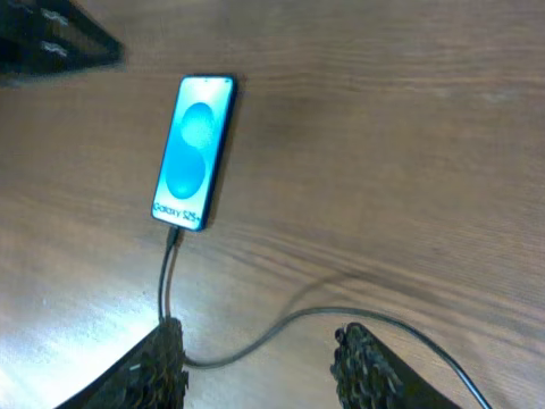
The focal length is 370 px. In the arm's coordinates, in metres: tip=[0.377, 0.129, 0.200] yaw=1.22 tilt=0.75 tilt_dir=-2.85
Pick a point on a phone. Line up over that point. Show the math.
Phone: at (207, 91)
Where the gripper would land: (402, 287)
Error right in the picture ≈ -0.182 m
Error up in the picture ≈ 0.191 m
Picture right, in the arm's axes = (cos(yaw), sin(yaw)) = (cos(1.22), sin(1.22)) = (0.344, 0.939)
Picture up, in the arm's axes = (-sin(yaw), cos(yaw)) = (-0.939, 0.344)
Move = error right × picture right + error up × picture up = -0.182 × (0.344, 0.939) + 0.191 × (-0.939, 0.344) = (-0.242, -0.105) m
New position = tip + move = (0.377, 0.129) + (-0.242, -0.105) = (0.135, 0.024) m
Distance to move = √((-0.242)² + (-0.105)²) = 0.264 m
Lined up before the move (within 0.02 m)? 0.264 ≥ 0.02, so no
